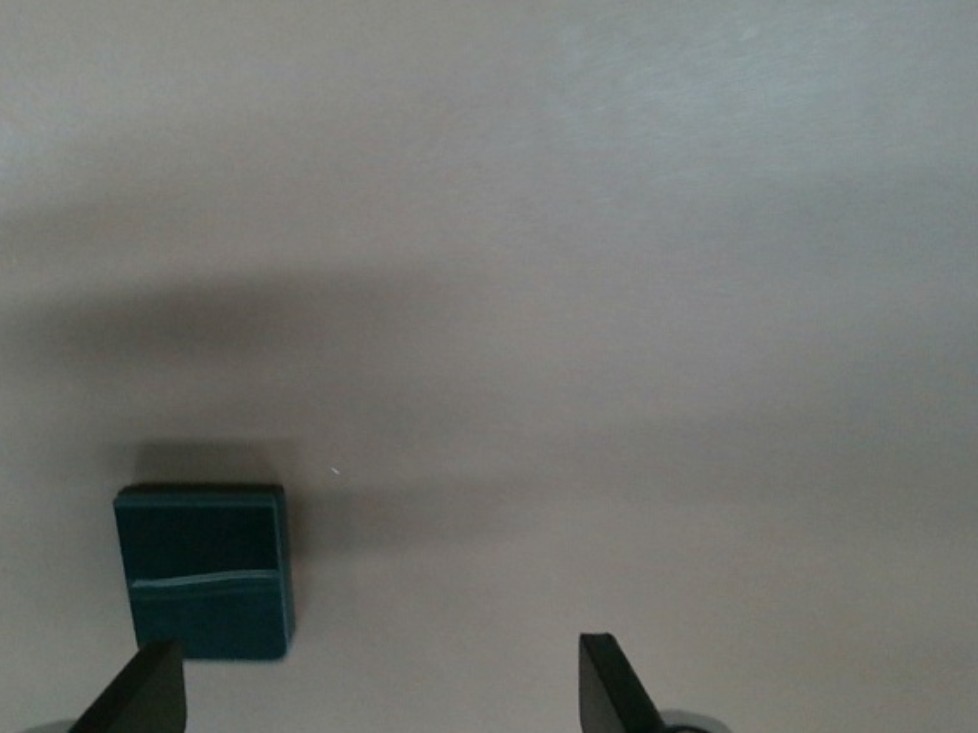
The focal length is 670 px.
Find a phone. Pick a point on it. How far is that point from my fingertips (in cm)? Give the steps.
Where the fingertips would meet: pixel (381, 648), depth ≈ 16.4 cm
Phone: pixel (205, 572), depth ≈ 29.2 cm
Forward = object depth - fingertip depth = 29.2 - 16.4 = 12.8 cm
Right of the fingertips ≈ -8.5 cm
Down from the fingertips ≈ 1.4 cm
Total distance = sqrt(forward^2 + right^2 + down^2) = sqrt(12.8^2 + (-8.5)^2 + 1.4^2) = 15.4 cm
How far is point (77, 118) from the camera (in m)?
0.257
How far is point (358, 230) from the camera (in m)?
0.265
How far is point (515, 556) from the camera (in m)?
0.303
